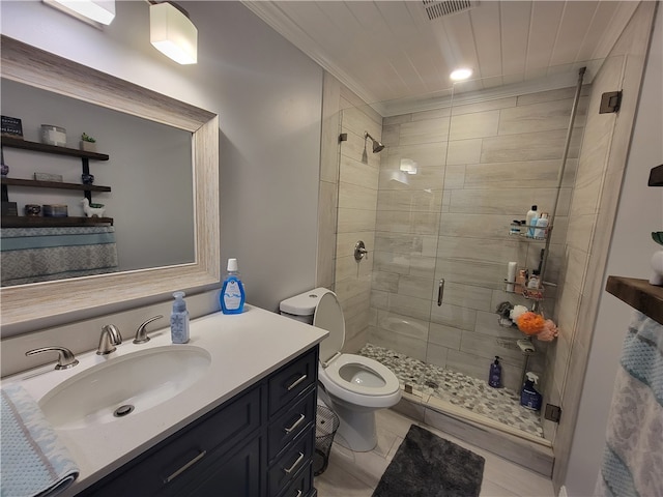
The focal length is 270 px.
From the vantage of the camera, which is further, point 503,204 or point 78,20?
point 503,204

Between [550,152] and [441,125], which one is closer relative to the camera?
[550,152]

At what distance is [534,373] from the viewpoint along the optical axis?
2.07 metres

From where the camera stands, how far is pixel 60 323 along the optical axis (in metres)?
0.83

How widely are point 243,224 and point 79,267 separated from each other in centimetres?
65

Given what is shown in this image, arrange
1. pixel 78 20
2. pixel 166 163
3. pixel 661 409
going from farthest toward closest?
1. pixel 166 163
2. pixel 78 20
3. pixel 661 409

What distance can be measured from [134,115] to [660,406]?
1538 millimetres

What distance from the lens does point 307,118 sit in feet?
5.63

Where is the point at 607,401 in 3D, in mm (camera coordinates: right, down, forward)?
(1165, 645, 1147)

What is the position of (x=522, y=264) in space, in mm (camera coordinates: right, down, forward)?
(1471, 124, 2094)

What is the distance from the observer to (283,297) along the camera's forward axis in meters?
1.67

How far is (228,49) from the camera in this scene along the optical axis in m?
1.22

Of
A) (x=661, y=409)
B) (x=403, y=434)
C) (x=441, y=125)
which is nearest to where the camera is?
(x=661, y=409)

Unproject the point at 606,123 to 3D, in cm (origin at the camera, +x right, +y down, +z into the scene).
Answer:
(140, -64, 139)

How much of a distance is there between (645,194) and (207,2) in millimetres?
1886

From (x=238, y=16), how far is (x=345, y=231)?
4.83 ft

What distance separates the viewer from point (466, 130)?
221 centimetres

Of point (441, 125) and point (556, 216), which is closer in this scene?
point (556, 216)

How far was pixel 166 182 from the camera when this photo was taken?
1098 mm

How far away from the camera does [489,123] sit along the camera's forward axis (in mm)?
2133

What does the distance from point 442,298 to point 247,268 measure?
1771 millimetres

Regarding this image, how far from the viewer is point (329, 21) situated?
1.42m

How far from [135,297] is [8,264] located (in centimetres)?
32
